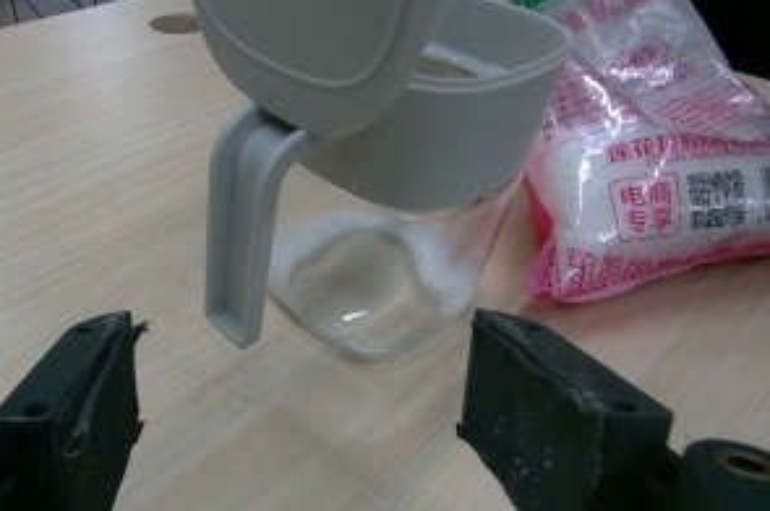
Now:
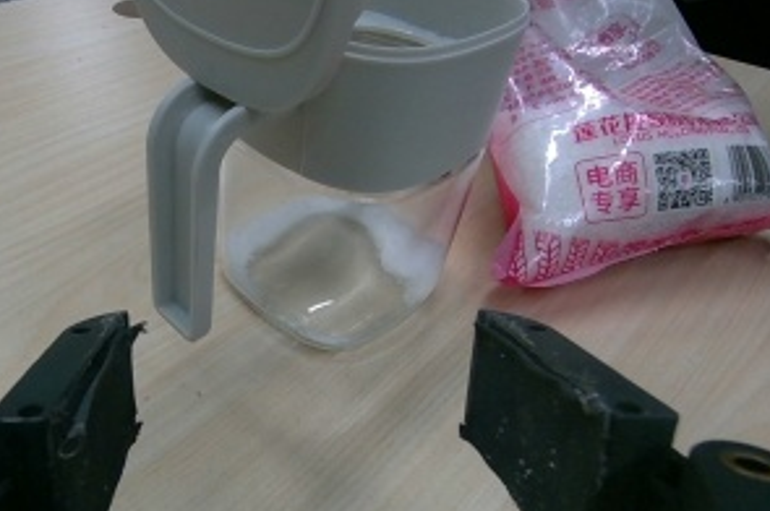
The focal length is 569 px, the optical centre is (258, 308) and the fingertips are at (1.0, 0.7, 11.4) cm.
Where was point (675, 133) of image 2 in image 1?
[709, 155]
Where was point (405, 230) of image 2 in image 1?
[445, 246]
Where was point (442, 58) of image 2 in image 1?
[494, 88]
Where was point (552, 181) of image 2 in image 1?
[585, 199]
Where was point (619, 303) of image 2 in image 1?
[652, 319]
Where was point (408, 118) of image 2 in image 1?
[457, 143]
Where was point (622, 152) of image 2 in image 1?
[655, 173]
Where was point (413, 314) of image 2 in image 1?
[449, 326]
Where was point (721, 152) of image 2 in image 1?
[755, 173]
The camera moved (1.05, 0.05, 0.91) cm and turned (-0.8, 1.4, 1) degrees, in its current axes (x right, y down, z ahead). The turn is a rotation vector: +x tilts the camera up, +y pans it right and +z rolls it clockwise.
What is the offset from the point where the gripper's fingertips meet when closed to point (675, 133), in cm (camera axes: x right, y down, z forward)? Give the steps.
Match in image 1: (709, 155)
Lens distortion: small, but the point shifts too little to triangulate reliably
Depth ≈ 20.8 cm
Right of the camera ≈ 15.5 cm
Down from the camera ≈ -6.5 cm
From the fingertips = (right, down, depth) - fingertips = (15.5, -6.5, 20.8) - (1.0, 0.7, 11.4) = (14.5, -7.2, 9.4) cm
Is that point where the fingertips would close? no
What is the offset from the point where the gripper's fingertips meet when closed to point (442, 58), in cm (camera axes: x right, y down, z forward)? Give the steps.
Match in image 1: (494, 88)
Lens distortion: small
With the camera's turn undone = (494, 88) rotated by (0.8, -1.4, -1) degrees = (475, 77)
Parallax in x = 475 - 442 = 33 px
Pixels from centre = 475 - 258 = 217 px
Depth = (focal length · move right - pixels from centre · move ahead) / parallax = (569 · 1.05 - 217 · 0.91) / 33 = (597.45 - 197.47) / 33 = 399.98 / 33 = 12.1 cm
Right of the camera = (x - centre x) · depth / focal length = (442 - 258) · 12.1 / 569 = 3.9 cm
Down from the camera = (y - centre y) · depth / focal length = (58 - 308) · 12.1 / 569 = -5.3 cm
From the fingertips = (right, down, depth) - fingertips = (3.9, -5.3, 12.1) - (1.0, 0.7, 11.4) = (2.9, -6.0, 0.7) cm
Is that point where the fingertips would close? no
